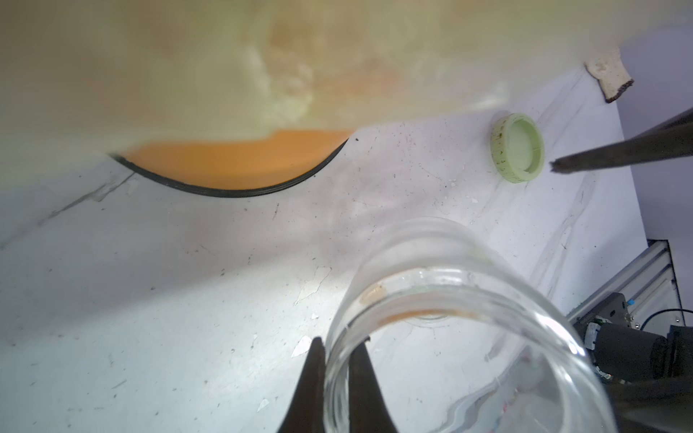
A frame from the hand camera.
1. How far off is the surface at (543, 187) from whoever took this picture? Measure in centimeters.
33 centimeters
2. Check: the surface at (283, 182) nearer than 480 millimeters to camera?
Yes
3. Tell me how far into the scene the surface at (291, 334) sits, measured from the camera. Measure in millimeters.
193 millimeters
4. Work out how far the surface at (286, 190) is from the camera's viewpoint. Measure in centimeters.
20 centimeters
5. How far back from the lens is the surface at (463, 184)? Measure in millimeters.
275 millimeters
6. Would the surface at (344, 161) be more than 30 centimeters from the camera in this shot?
No
